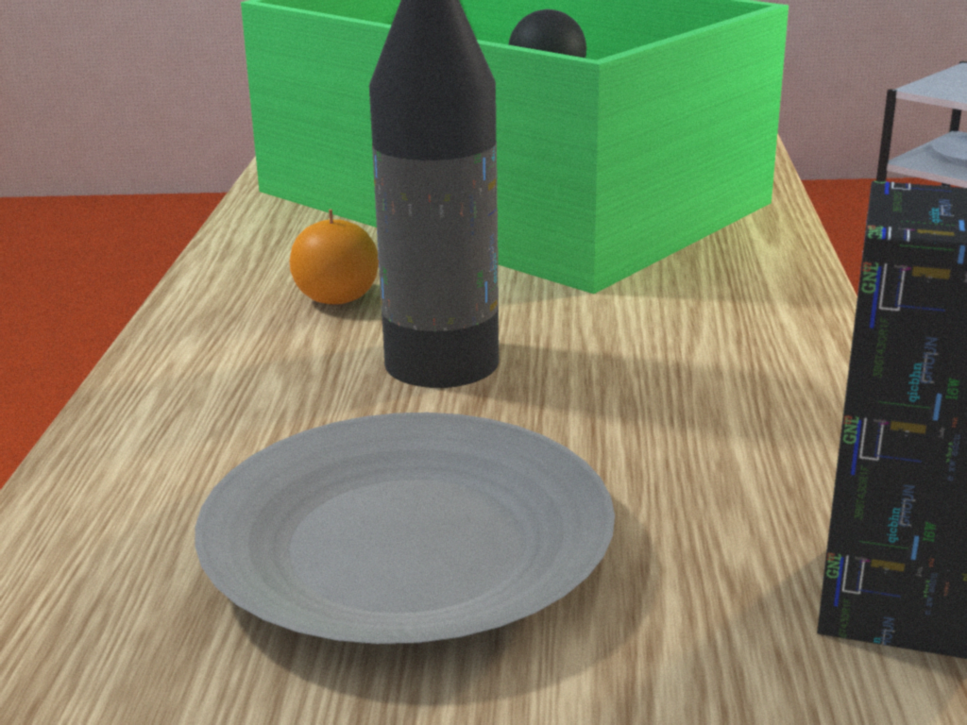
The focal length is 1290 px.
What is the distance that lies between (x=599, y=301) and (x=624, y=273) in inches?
1.93

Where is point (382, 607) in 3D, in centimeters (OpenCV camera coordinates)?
(-4.8, 11.6, 60.8)

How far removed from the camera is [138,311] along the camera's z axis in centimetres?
93.5

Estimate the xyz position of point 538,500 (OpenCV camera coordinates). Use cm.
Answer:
(2.9, 7.3, 68.0)

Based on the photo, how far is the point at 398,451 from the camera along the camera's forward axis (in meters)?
0.724

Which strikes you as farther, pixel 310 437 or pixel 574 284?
pixel 574 284

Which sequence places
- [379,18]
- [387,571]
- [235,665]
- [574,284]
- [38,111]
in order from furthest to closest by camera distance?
[38,111], [379,18], [574,284], [387,571], [235,665]

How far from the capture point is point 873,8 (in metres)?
3.687

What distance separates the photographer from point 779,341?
873 mm

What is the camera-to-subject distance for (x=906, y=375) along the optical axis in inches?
20.63

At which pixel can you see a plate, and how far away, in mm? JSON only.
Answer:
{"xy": [404, 528], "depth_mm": 668}

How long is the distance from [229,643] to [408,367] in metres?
0.268

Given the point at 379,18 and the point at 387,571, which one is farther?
the point at 379,18

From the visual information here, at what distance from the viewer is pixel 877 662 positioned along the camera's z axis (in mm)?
573

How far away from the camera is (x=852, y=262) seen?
330.0 centimetres

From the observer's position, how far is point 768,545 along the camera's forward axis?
656mm

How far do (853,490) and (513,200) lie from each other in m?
0.474

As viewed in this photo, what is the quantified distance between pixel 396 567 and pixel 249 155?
10.993 ft
